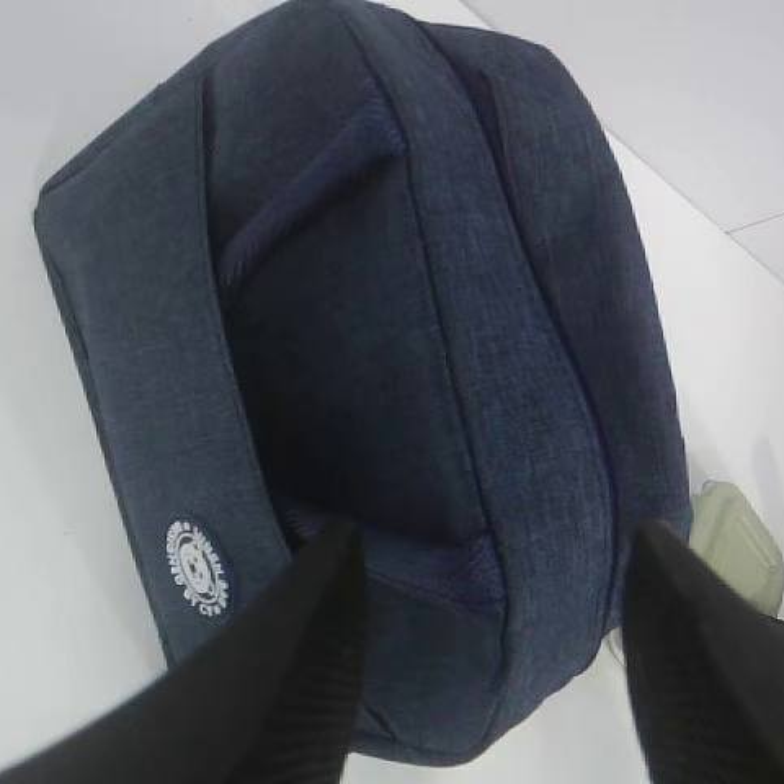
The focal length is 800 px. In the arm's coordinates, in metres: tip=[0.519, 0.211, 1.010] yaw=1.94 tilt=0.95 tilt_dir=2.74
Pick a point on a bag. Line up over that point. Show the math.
Bag: at (386, 361)
Spot straight below the gripper: (8, 572)
Offset right in the image ≈ 0.032 m
Offset up in the image ≈ 0.052 m
Image right, in the arm's axes = (cos(yaw), sin(yaw)) = (cos(1.94), sin(1.94)) = (-0.361, 0.933)
Image up, in the arm's axes = (-sin(yaw), cos(yaw)) = (-0.933, -0.361)
Move = offset right × image right + offset up × image up = 0.032 × (-0.361, 0.933) + 0.052 × (-0.933, -0.361) = (-0.060, 0.011) m
Target = tip + move = (0.519, 0.211) + (-0.060, 0.011) = (0.459, 0.222) m
Distance to move = √((-0.060)² + 0.011²) = 0.061 m
Lined up to begin with (within 0.02 m)? 0.061 ≥ 0.02, so no
